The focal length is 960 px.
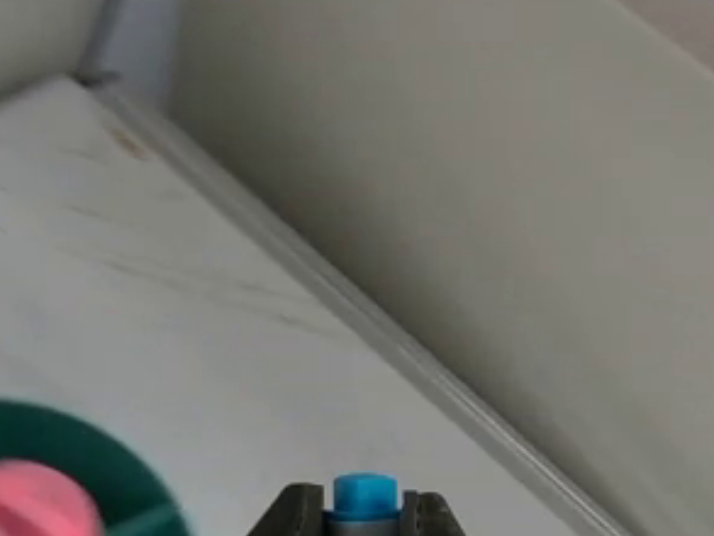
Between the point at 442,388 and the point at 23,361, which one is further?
the point at 442,388

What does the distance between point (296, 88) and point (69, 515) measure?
1.372 feet

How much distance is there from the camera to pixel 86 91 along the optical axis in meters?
0.639

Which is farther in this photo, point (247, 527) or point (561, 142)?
point (561, 142)

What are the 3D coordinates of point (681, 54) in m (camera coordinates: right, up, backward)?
(0.157, 0.102, -0.471)

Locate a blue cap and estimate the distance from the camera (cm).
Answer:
[361,495], 13.8 cm

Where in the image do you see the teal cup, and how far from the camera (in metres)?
[149,520], 0.361 metres

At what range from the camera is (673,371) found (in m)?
0.548

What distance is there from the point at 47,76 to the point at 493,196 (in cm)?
29.5

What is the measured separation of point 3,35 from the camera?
1.889ft

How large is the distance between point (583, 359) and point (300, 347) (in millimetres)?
175

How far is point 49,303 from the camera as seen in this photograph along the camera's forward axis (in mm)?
512

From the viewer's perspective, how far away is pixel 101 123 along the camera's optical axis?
610mm

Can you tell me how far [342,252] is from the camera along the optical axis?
0.688 meters

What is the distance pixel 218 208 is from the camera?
0.613 metres

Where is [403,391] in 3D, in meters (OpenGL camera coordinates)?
(0.029, -0.077, -0.590)

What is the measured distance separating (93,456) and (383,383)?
24.6cm

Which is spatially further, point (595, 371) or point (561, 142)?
point (595, 371)

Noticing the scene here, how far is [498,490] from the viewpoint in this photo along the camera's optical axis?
1.894 ft
